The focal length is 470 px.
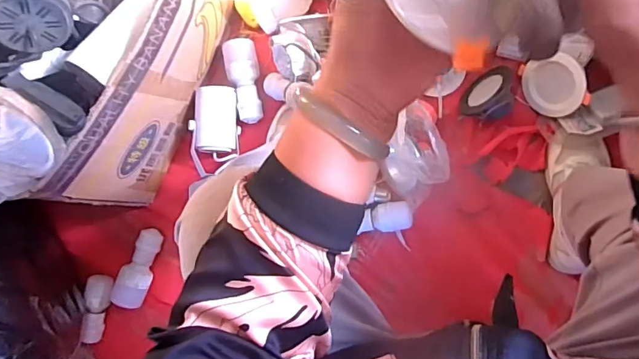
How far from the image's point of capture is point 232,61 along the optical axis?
2.692ft

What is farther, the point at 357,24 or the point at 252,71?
the point at 252,71

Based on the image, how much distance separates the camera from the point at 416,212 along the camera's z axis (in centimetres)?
80.0

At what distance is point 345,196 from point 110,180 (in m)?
0.565

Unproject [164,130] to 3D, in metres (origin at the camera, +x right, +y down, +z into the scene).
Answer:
(-0.261, -0.083, 0.802)

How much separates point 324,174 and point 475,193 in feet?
1.815

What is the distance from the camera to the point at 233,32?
86.8 centimetres

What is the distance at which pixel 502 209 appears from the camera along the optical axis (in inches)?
30.38

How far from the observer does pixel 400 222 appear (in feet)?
2.532

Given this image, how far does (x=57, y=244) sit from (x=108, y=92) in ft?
1.495

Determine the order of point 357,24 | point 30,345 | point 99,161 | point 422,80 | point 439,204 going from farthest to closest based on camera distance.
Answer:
point 439,204 > point 99,161 > point 30,345 > point 422,80 > point 357,24

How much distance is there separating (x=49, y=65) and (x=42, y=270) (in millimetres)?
340

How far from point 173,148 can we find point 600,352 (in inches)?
28.78

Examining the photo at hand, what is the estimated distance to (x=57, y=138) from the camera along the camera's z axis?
1.939 ft

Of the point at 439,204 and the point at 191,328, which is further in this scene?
the point at 439,204

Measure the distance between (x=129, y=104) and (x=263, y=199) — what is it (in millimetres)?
454

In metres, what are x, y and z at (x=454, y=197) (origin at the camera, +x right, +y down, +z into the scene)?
(0.231, 0.031, 0.787)

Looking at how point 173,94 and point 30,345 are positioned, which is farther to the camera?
point 173,94

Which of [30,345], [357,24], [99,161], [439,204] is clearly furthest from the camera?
[439,204]

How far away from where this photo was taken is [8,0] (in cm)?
56.2

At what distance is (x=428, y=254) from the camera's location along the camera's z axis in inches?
32.25

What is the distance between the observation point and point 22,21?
0.580 meters

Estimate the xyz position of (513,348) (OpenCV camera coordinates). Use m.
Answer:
(0.116, 0.101, 0.273)
